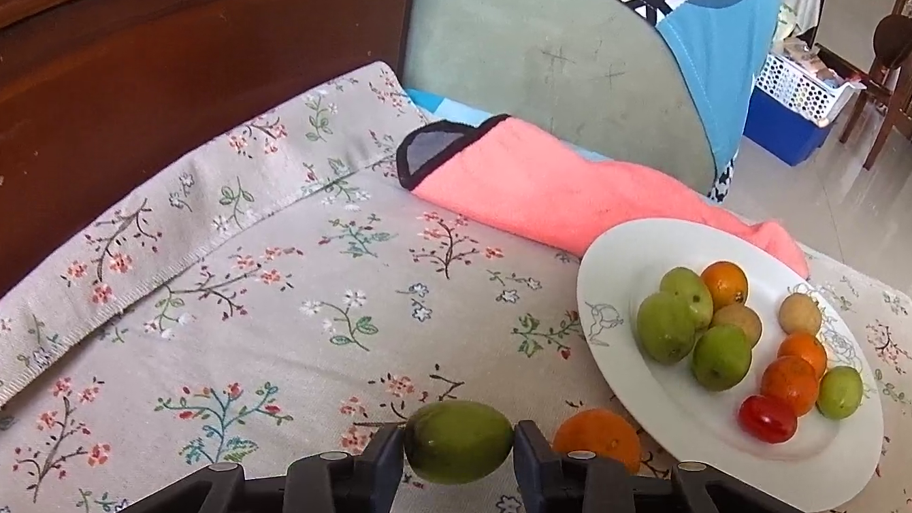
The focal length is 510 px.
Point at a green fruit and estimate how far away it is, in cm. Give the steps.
Pixel: (455, 441)
Edges: (458, 400), (458, 484)
Size in pixels = 484 − 400 = 84 px
Real size ≈ 2.4 cm
Depth = focal length × real size / size in pixels = 510 × 2.4 / 84 = 14.6 cm
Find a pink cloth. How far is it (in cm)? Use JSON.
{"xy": [516, 180], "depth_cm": 29.5}
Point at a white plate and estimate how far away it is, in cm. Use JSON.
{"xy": [829, 460], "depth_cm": 19.6}
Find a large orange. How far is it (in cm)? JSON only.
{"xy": [788, 380], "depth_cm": 20.6}
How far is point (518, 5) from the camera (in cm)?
37.6
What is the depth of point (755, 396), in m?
0.205
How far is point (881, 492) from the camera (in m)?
0.195
